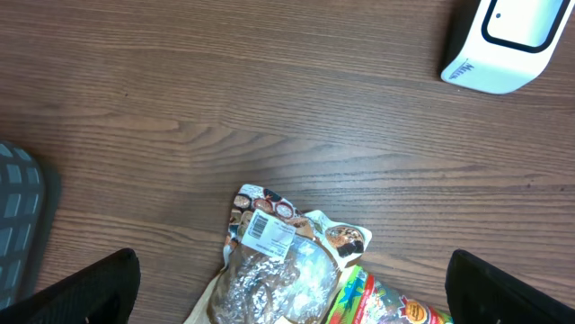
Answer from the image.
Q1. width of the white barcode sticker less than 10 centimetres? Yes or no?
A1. yes

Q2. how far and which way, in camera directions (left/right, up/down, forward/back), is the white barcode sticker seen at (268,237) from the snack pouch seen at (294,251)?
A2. left 2.7 centimetres; up 1.4 centimetres; forward 0.2 centimetres

